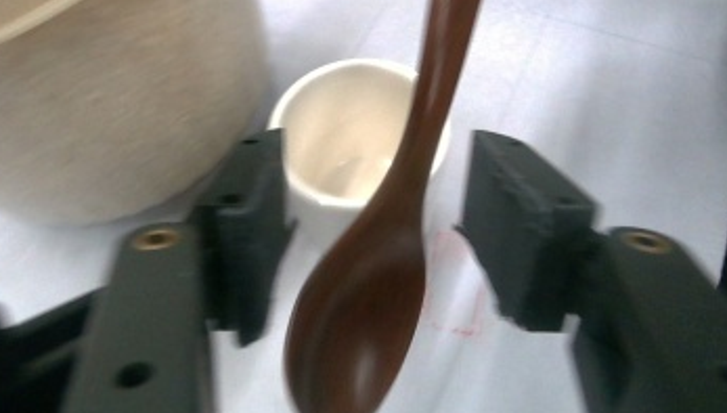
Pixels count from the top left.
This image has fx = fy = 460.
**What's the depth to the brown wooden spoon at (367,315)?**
approx. 0.109 metres

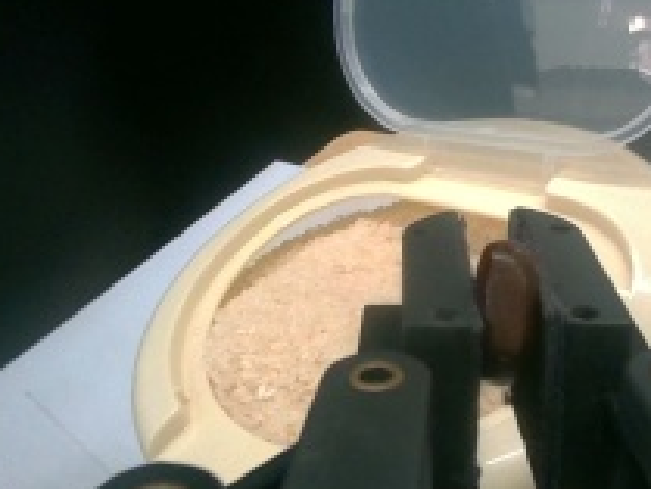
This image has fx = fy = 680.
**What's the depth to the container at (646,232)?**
approx. 0.199 metres

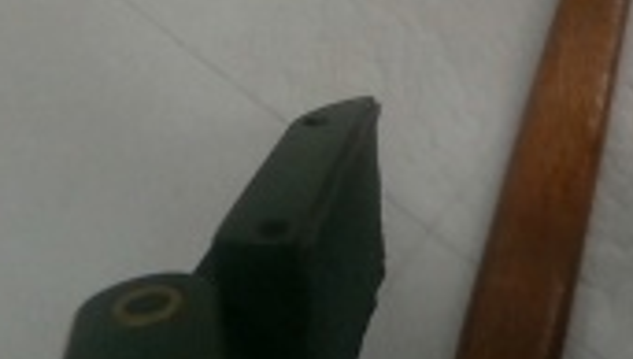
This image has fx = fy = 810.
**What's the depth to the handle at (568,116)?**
approx. 0.123 metres

